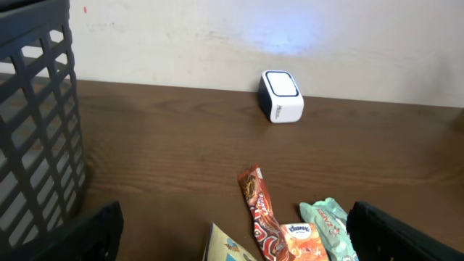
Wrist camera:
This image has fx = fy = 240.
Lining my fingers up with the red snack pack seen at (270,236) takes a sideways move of 4.8 centimetres to the right.
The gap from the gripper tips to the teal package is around 29.1 centimetres.
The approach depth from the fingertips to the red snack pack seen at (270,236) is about 14.4 centimetres.
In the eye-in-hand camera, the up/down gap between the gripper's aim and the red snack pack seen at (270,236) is 18.7 centimetres down.
